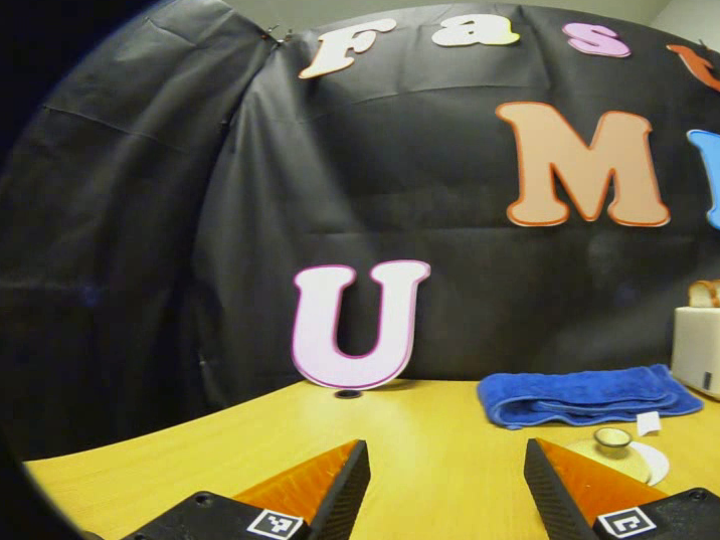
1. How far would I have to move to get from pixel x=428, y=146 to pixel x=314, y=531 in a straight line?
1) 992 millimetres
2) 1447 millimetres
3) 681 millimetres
3
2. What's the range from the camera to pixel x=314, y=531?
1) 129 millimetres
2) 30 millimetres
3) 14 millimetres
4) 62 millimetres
4
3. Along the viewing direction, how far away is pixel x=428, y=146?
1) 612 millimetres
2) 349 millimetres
1
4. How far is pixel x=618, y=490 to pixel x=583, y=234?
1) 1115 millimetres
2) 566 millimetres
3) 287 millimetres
2
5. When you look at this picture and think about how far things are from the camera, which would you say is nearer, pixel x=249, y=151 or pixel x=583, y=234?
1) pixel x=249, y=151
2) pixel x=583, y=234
2
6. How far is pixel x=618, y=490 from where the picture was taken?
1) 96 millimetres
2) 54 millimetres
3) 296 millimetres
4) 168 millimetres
2
